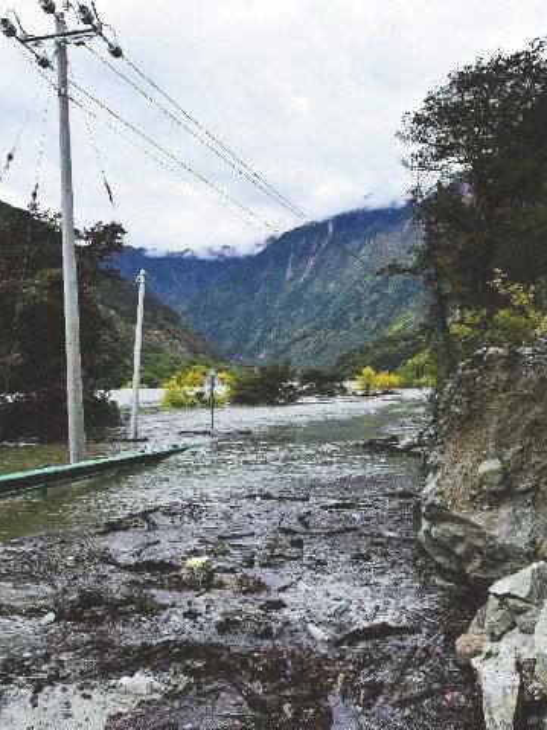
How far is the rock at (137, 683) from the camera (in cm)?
424.6
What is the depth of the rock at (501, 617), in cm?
459.0
